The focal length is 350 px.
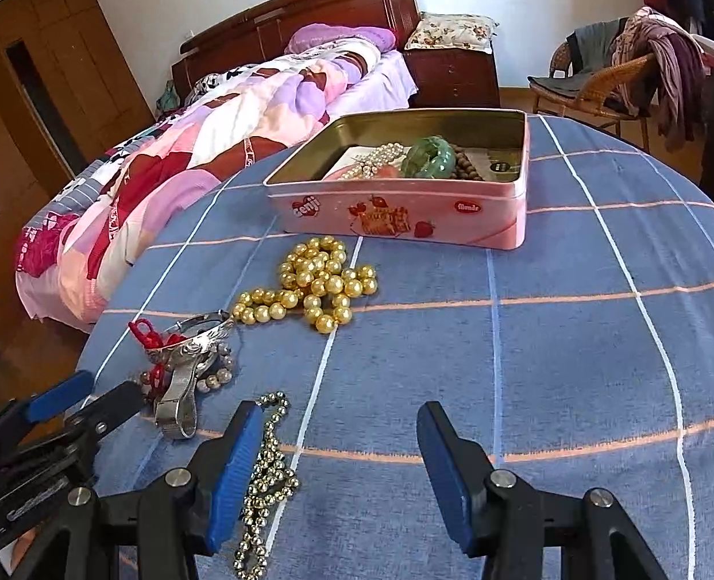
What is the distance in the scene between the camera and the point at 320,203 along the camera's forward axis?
0.253 meters

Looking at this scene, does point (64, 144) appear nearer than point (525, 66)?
No

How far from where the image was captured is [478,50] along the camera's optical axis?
60.12 inches

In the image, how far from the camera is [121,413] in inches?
5.70

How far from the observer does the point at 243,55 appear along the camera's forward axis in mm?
2075

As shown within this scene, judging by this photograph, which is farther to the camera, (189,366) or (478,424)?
(189,366)

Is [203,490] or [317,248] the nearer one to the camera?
[203,490]

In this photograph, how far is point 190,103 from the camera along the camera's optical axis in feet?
6.886

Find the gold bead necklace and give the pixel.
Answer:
(317,284)

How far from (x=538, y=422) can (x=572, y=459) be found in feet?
0.078

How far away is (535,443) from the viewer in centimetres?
12.5

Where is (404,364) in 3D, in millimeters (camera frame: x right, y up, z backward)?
(24, -37, -173)

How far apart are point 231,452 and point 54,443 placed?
105 mm

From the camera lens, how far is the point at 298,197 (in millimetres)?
257

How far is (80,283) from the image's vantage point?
730 millimetres

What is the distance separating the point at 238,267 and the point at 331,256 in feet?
0.285

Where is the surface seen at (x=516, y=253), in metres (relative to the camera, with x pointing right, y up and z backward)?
(0.101, 0.024, -0.207)

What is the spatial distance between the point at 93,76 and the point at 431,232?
12.023ft
